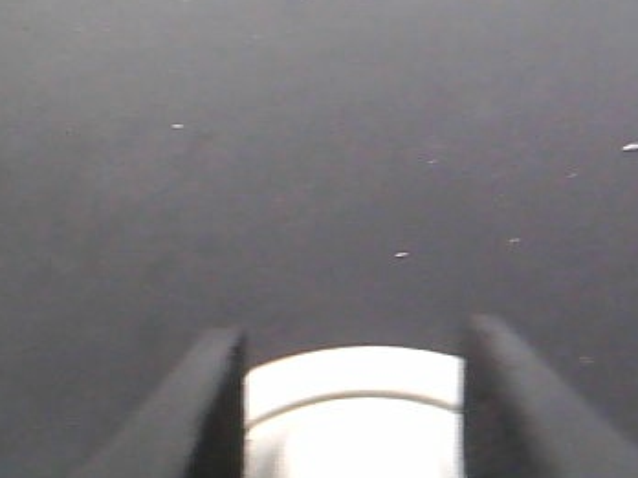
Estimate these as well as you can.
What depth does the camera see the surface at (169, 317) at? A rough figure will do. 28 centimeters
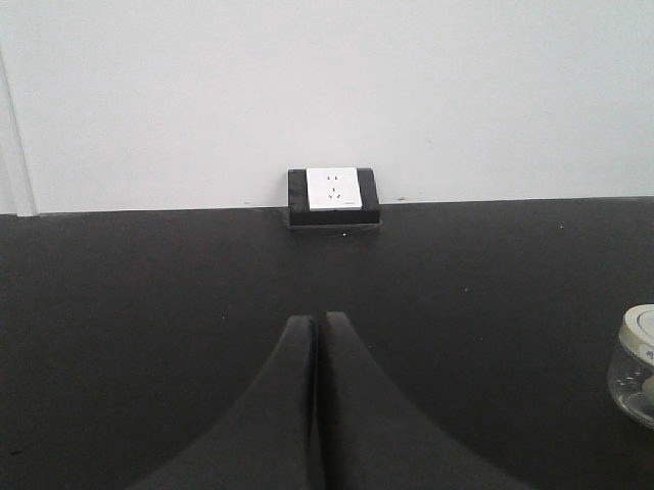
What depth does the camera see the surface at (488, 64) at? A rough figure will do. 82 centimeters
